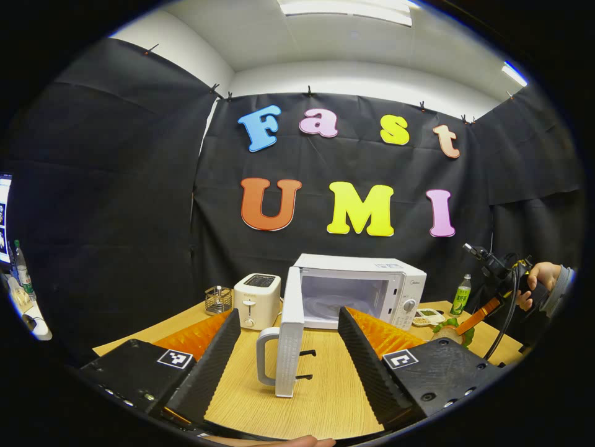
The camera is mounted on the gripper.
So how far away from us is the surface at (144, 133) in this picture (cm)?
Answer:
60.1
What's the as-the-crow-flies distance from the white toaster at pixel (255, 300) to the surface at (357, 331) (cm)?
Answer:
44.1
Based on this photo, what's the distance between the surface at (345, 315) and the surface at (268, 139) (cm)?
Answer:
106.7
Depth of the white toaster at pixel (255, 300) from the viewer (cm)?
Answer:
48.7
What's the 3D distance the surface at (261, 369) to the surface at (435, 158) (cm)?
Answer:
126.4
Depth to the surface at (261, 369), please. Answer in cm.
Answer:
22.1
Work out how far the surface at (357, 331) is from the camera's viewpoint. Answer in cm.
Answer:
10.4
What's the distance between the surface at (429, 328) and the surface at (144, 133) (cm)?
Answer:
144.1
